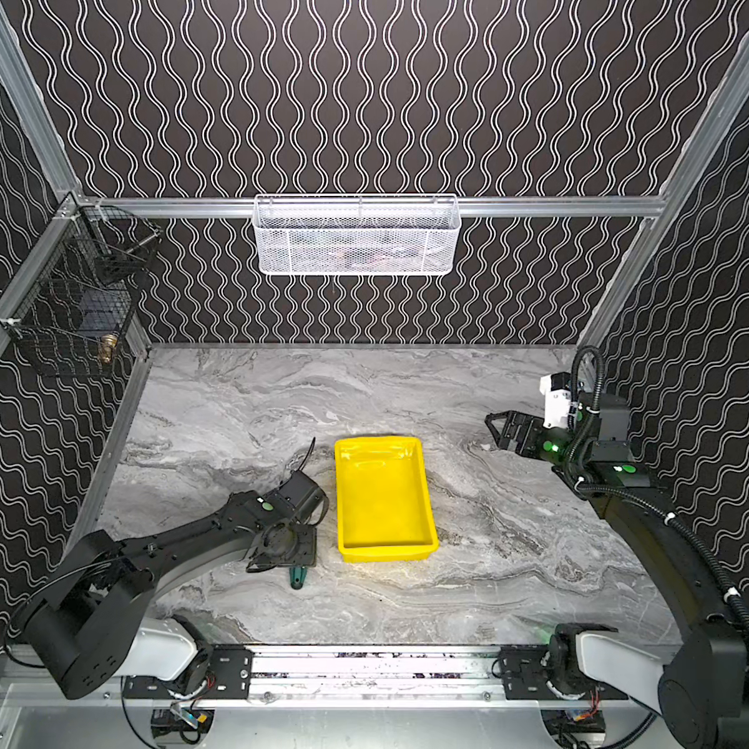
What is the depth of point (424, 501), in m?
0.884
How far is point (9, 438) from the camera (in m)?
0.770
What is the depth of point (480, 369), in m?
1.185
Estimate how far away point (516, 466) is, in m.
1.010
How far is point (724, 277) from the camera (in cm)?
81.4
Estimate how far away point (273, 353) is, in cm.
122.1
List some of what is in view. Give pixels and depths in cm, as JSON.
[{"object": "aluminium base rail", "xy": [279, 675], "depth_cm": 76.8}, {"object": "yellow plastic bin", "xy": [384, 502], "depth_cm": 93.5}]
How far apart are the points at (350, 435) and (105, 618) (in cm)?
68.5
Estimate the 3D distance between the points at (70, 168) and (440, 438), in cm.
93.1
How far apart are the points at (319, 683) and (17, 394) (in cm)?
70.0
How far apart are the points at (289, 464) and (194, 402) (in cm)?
29.2
